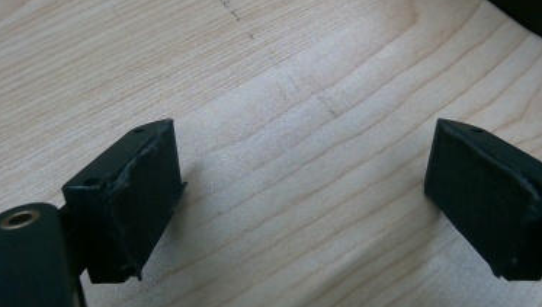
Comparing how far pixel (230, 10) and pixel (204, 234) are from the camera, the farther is pixel (230, 10).
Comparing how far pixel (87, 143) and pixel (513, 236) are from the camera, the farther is pixel (87, 143).
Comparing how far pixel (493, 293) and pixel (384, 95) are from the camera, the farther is pixel (384, 95).
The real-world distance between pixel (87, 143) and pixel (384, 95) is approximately 4.1 in.
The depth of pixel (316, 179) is 4.0 in.
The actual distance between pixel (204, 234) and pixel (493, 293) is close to 3.3 in.
